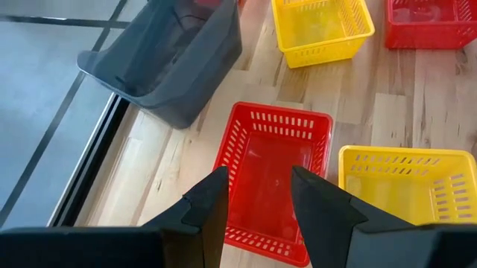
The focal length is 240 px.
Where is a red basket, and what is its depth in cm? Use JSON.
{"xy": [272, 179], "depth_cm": 29.9}
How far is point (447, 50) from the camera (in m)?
0.315
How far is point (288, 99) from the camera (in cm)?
33.6
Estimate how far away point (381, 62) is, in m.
0.327
